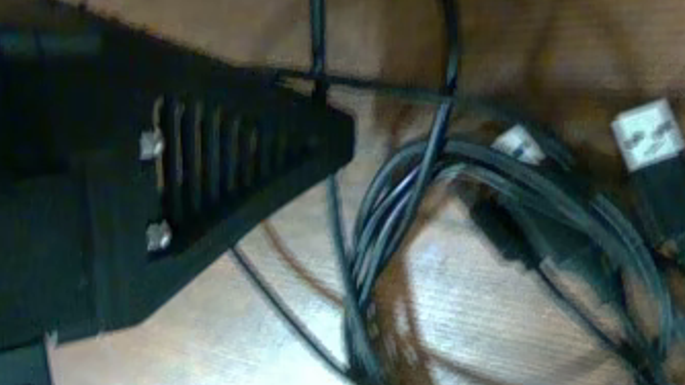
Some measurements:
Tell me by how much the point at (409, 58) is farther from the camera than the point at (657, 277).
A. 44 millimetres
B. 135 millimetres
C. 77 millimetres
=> A. 44 millimetres
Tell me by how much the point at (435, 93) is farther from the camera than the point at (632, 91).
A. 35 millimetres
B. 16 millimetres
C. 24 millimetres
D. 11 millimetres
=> A. 35 millimetres
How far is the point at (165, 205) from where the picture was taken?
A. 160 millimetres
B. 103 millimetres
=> A. 160 millimetres
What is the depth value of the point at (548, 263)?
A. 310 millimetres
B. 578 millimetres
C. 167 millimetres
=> C. 167 millimetres
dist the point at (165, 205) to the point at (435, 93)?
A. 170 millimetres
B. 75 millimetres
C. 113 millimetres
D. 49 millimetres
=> B. 75 millimetres
